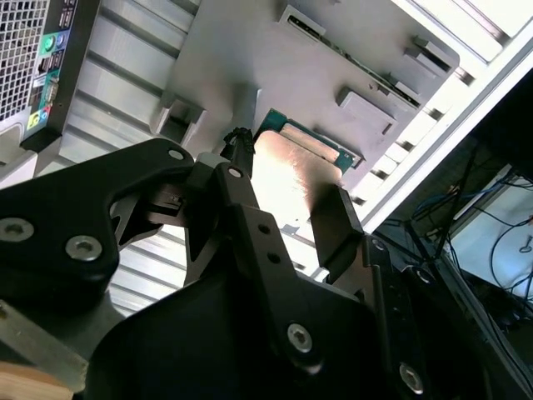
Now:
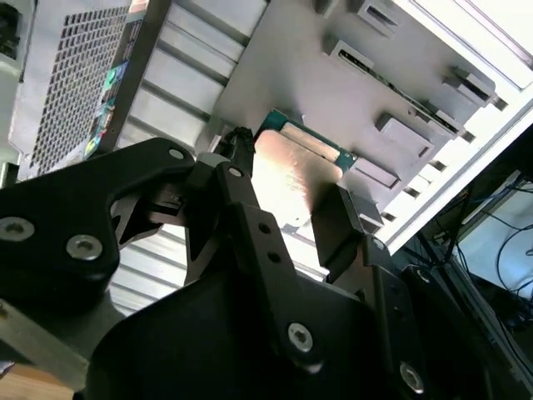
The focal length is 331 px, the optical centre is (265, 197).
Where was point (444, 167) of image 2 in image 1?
[412, 147]
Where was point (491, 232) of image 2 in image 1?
[484, 229]
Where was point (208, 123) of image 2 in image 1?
[161, 99]
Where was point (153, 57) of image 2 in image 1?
[97, 26]
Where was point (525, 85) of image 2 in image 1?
[492, 58]
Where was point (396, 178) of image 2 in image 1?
[361, 158]
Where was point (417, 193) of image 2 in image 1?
[386, 175]
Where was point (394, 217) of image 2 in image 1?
[364, 201]
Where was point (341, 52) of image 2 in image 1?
[290, 19]
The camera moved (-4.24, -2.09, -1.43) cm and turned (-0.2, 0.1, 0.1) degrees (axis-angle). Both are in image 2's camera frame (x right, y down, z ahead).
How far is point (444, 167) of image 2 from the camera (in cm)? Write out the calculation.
Same point in image 1: (412, 147)
Lens distortion: small
With the camera's turn undone = (412, 147) rotated by (0.2, -0.1, -0.1) degrees = (411, 146)
Disparity in x = 411 - 444 = -33 px
Pixels from centre = 411 - 265 = 146 px
Depth = (focal length × move right - pixels from centre × move ahead) / disparity = (331 × (-4.24) - 146 × (-1.43)) / (-33) = (-1403.44 - (-208.78)) / (-33) = -1194.66 / (-33) = 36.2 cm
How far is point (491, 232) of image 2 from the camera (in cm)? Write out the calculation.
Same point in image 1: (484, 229)
Lens distortion: small
With the camera's turn undone = (484, 229) rotated by (0.2, -0.1, -0.1) degrees = (483, 227)
Disparity in x = 483 - 491 = -8 px, too small to triangulate
Depth by eye ≈ 130.8 cm
